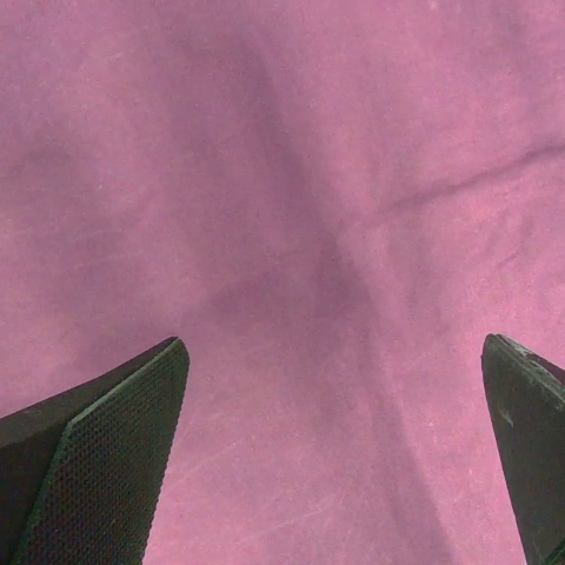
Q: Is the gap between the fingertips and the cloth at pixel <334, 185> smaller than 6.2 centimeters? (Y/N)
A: N
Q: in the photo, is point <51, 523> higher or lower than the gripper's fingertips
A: lower
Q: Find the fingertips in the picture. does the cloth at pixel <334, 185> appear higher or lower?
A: higher
